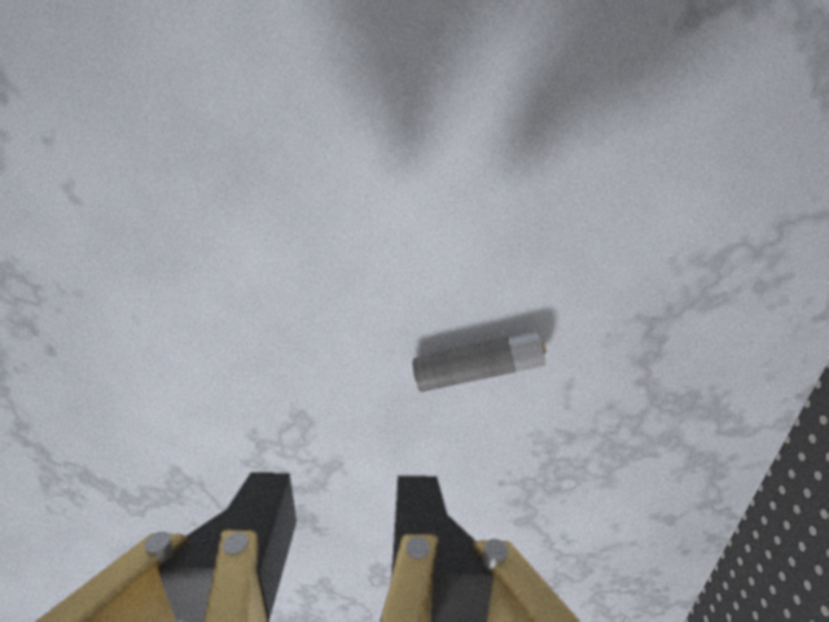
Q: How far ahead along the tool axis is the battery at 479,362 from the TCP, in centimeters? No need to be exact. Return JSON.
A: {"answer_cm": 7}
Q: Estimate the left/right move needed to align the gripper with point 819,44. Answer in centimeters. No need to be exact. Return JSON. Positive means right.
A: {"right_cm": 13}
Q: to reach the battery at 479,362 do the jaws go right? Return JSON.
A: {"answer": true}
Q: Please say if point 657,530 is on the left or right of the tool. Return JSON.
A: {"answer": "right"}
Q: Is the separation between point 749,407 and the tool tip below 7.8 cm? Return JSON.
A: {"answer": false}
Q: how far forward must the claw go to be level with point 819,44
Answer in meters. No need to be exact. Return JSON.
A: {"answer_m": 0.08}
